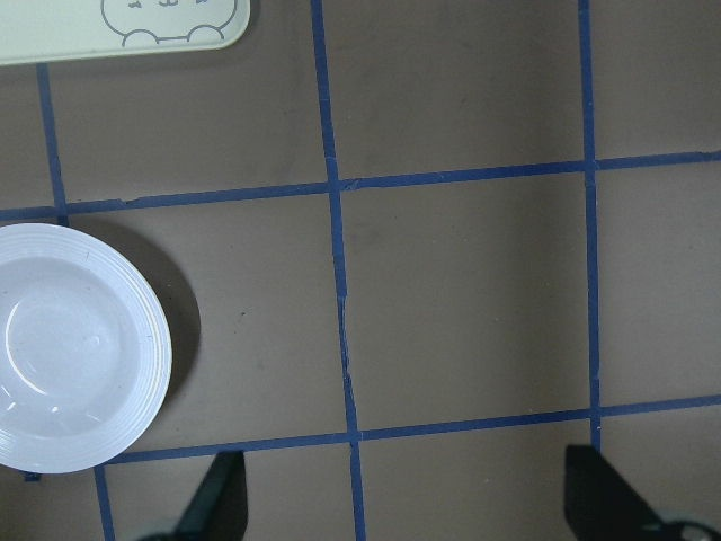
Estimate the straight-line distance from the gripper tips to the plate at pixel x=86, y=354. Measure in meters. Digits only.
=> 0.416
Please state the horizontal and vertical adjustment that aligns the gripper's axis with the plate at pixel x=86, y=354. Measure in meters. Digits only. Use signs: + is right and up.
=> -0.267, -0.054
